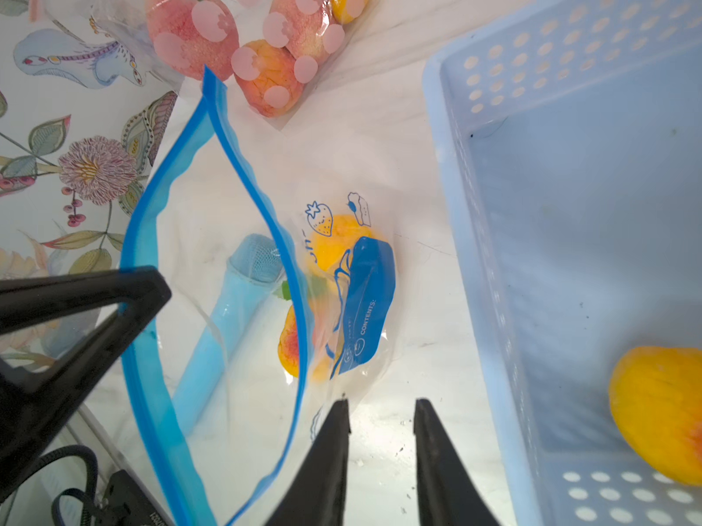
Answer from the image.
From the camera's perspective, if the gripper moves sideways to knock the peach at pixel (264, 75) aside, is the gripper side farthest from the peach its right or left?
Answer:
Right.
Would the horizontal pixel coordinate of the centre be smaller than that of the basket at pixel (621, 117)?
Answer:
Yes.
